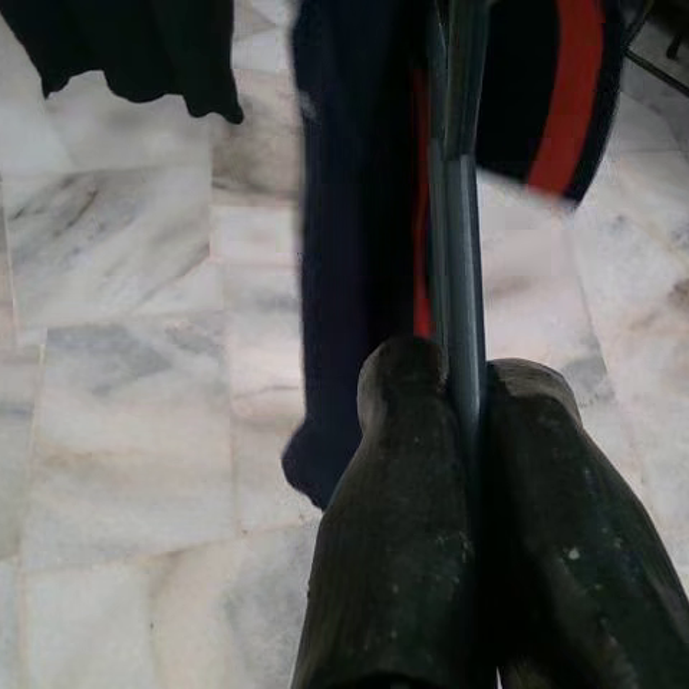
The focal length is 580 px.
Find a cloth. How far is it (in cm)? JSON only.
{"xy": [157, 49], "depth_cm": 89.0}
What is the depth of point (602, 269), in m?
1.049
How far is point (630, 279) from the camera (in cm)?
104.7
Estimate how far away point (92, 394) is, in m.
0.834
